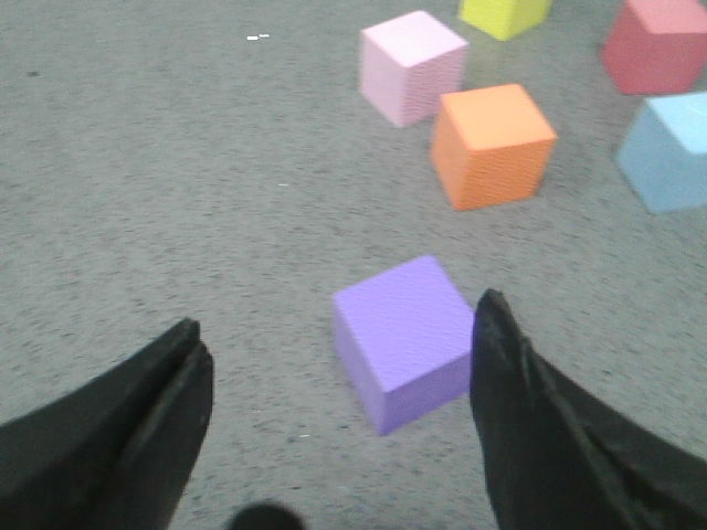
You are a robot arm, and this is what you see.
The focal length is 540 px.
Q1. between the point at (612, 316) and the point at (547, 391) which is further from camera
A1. The point at (612, 316).

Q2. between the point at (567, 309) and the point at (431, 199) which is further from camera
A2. The point at (431, 199).

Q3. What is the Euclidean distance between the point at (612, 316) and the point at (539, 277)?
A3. Approximately 0.049 m.

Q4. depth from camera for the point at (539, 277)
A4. Approximately 0.359 m.

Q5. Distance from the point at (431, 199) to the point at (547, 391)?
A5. Approximately 0.323 m.

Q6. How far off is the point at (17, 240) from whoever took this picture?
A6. Approximately 0.380 m.

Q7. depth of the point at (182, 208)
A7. Approximately 0.398 m.

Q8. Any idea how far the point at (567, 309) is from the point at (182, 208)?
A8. Approximately 0.274 m.

